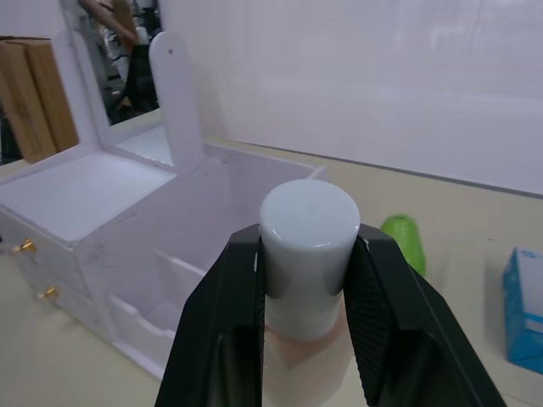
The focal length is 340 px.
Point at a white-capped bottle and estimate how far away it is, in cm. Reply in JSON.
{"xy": [307, 254], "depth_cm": 7.6}
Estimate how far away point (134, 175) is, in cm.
33.6
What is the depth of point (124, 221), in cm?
27.5
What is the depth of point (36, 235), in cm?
26.8
